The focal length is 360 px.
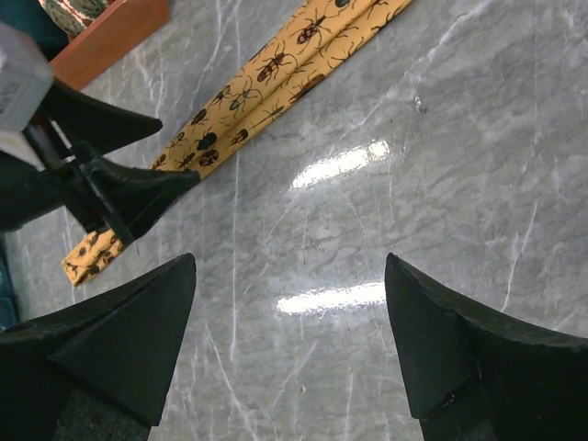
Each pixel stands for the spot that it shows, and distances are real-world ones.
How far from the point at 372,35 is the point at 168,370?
243mm

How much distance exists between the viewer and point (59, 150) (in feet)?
0.803

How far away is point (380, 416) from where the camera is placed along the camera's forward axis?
0.295 meters

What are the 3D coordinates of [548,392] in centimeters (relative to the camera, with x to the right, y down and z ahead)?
(3.7, 2.6, 5.3)

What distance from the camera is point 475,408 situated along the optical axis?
0.070 m

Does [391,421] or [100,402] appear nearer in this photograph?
[100,402]

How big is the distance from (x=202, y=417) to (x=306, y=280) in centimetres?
22.7

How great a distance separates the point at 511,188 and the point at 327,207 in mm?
130

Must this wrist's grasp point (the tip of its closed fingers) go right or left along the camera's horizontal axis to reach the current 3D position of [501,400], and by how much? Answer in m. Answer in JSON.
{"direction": "right", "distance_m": 0.040}

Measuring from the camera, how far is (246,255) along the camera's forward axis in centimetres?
34.0

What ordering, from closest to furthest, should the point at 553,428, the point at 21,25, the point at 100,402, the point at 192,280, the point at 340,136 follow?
the point at 553,428, the point at 100,402, the point at 192,280, the point at 340,136, the point at 21,25

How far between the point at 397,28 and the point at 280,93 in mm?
98

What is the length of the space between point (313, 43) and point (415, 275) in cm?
21.1

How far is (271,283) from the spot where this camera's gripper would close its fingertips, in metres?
0.187

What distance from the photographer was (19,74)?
175 mm

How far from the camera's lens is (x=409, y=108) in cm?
25.1

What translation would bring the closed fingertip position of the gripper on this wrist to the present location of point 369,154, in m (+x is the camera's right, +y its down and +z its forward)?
(0.057, -0.066, 0.120)

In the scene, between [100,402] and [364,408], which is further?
[364,408]

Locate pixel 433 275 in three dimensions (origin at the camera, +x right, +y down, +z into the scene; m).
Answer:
(0.095, 0.041, 0.260)

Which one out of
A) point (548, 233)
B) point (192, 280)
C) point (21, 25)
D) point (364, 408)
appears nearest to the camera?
point (192, 280)

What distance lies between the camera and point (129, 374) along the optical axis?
93 mm

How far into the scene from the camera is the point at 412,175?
256 millimetres

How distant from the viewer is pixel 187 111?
13.80 inches

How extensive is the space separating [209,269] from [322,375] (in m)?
0.149

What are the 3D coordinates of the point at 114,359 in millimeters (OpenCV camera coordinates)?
(-45, 34, 86)

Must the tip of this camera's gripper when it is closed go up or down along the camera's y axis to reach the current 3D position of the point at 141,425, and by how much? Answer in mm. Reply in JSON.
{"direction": "down", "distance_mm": 40}
